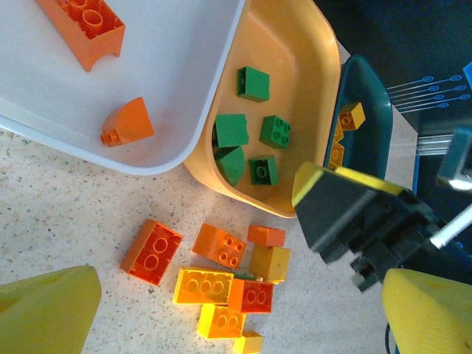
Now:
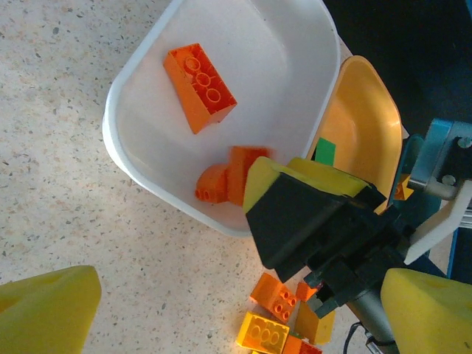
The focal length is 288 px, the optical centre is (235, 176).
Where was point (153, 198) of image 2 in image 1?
[47, 149]
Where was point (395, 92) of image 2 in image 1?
[334, 15]
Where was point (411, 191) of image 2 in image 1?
[362, 119]
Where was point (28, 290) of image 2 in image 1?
on the gripper
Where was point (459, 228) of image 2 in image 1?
[420, 156]
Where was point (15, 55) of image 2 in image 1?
out of view
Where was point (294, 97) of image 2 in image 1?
[208, 21]
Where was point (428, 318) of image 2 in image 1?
on the gripper
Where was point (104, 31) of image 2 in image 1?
out of view
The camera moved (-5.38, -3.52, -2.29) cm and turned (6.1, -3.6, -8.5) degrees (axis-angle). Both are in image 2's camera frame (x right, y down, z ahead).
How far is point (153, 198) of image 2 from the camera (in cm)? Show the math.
Same point in image 1: (47, 149)
Lens distortion: small
Without the rotation = (47, 149) rotated by (-6.1, 3.6, 8.5) degrees = (77, 155)
Disparity in x = 77 - 153 = -76 px
Pixels from centre = 77 - 235 = -158 px
Depth = (focal length * move right - pixels from centre * move ahead) / disparity = (288 * (-5.38) - (-158) * (-2.29)) / (-76) = (-1549.44 - 361.82) / (-76) = -1911.26 / (-76) = 25.1 cm
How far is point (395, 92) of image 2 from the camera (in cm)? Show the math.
Same point in image 1: (334, 15)
Lens distortion: small
Without the rotation = (334, 15) rotated by (-6.1, 3.6, 8.5) degrees = (369, 66)
Disparity in x = 369 - 395 = -26 px
Pixels from centre = 369 - 235 = 134 px
Depth = (focal length * move right - pixels from centre * move ahead) / disparity = (288 * (-5.38) - 134 * (-2.29)) / (-26) = (-1549.44 - (-306.86)) / (-26) = -1242.58 / (-26) = 47.8 cm
